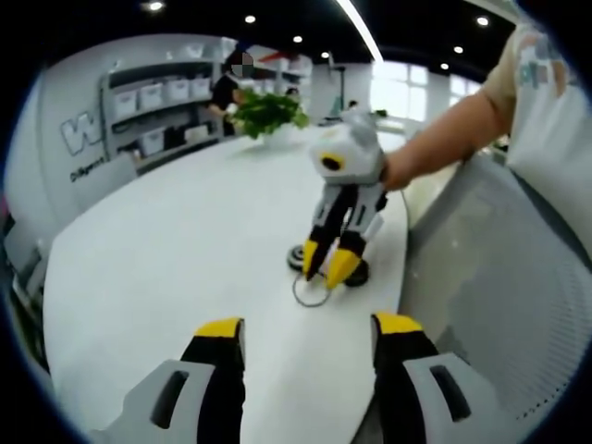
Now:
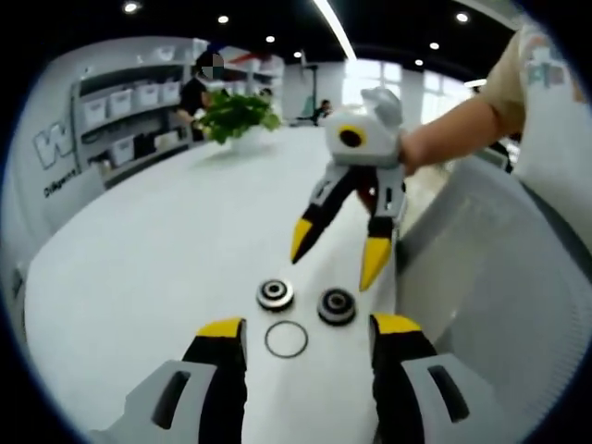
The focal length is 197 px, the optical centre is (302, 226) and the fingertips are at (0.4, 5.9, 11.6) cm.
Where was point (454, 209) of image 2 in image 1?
[457, 202]
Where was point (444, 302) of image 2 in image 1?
[447, 292]
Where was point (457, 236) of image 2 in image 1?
[459, 229]
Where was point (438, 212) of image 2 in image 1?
[444, 203]
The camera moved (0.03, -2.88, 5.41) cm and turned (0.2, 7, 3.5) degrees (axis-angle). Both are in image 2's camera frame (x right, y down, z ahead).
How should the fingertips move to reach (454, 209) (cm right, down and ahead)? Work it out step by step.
In image 1: (457, 202)
Lens distortion: too large to triangulate
Depth by eye ~ 21.2 cm
Right of the camera ~ 21.1 cm
Down from the camera ~ -2.4 cm
From the fingertips = (right, down, depth) - fingertips = (21.1, -2.4, 21.2) - (0.4, 5.9, 11.6) = (20.7, -8.3, 9.6) cm
Would the fingertips close on that exact spot? no
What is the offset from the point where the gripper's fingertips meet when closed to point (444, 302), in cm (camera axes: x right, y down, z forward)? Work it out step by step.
In image 1: (447, 292)
Lens distortion: too large to triangulate
Depth by eye ~ 17.5 cm
Right of the camera ~ 16.8 cm
Down from the camera ~ 9.0 cm
From the fingertips = (right, down, depth) - fingertips = (16.8, 9.0, 17.5) - (0.4, 5.9, 11.6) = (16.4, 3.1, 5.9) cm
Would the fingertips close on that exact spot? no
